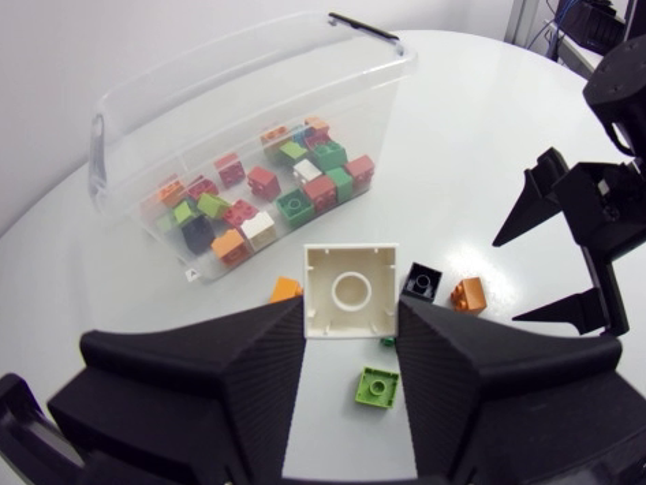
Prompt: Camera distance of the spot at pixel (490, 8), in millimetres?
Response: 776 millimetres

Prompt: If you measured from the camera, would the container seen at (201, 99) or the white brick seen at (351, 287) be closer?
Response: The white brick

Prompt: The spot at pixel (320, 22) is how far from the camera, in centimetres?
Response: 29.7 centimetres

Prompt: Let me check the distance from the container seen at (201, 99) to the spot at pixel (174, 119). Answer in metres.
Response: 0.039 metres

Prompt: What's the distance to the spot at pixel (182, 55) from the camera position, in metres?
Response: 0.261 metres

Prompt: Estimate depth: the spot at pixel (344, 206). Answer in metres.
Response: 0.359 metres

